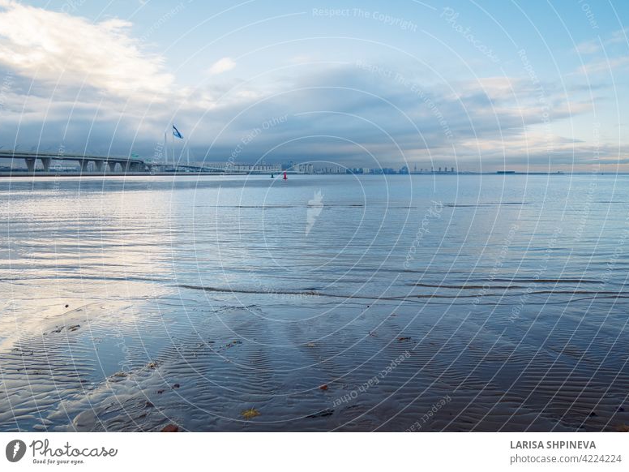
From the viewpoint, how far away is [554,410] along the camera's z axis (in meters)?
7.68

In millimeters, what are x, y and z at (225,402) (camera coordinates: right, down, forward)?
(-1392, 2613, 7912)

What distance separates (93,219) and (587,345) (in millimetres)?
36612

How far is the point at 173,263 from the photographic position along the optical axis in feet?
67.9

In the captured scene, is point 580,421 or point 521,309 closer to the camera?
point 580,421

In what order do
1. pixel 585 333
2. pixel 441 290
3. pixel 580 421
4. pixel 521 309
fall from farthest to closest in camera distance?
pixel 441 290 > pixel 521 309 > pixel 585 333 > pixel 580 421

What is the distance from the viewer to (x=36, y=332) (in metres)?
11.5

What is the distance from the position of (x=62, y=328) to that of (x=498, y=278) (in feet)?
44.8

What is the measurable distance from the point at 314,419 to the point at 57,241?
24.1 meters

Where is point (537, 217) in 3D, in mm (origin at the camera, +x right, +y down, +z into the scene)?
(17832, -1460, 40466)

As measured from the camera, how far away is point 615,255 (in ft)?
72.3

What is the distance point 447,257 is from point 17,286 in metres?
16.6

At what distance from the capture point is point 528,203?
2236 inches

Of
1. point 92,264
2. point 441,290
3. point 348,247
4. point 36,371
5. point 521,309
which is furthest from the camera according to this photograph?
point 348,247

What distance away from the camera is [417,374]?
29.9 ft

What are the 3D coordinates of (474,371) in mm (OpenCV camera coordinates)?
(2913, 2456, 9184)

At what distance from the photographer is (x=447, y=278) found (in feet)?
58.4

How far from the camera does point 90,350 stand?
405 inches

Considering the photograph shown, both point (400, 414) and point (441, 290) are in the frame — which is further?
point (441, 290)

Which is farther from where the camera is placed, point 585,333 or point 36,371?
point 585,333

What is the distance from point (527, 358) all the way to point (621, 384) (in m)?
1.64

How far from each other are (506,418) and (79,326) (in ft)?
31.6

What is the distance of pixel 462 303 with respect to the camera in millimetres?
14272
